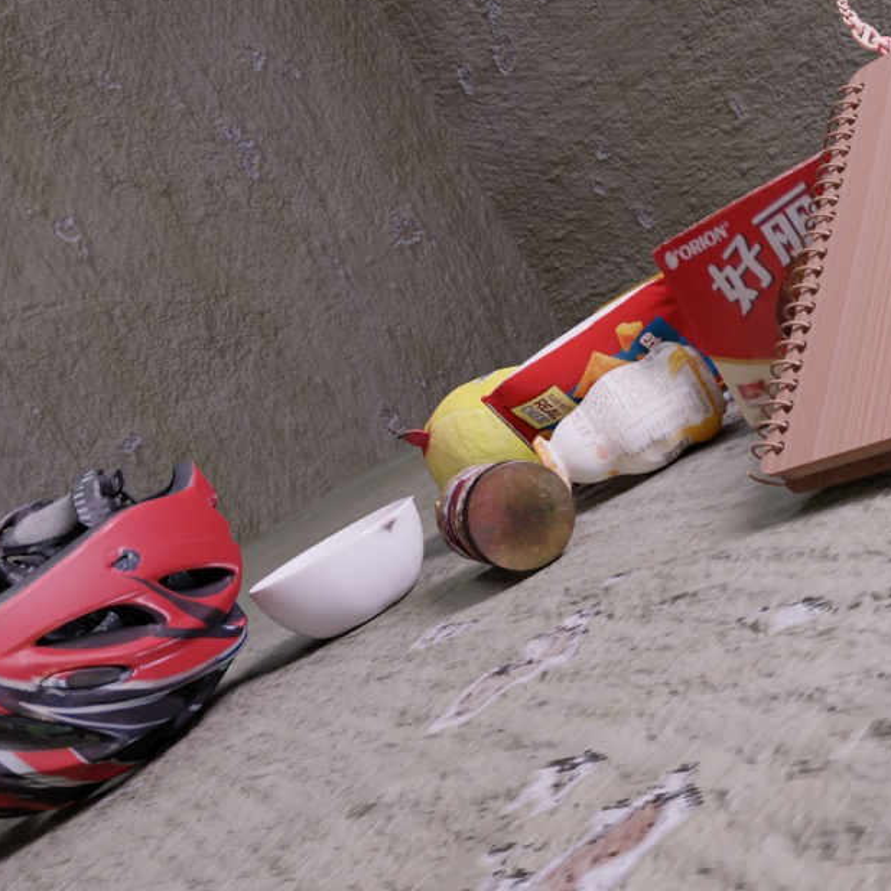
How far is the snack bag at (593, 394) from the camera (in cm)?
81.1
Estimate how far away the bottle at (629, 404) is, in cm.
75.8
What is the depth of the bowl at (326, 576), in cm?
83.4
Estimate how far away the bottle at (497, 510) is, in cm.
70.8
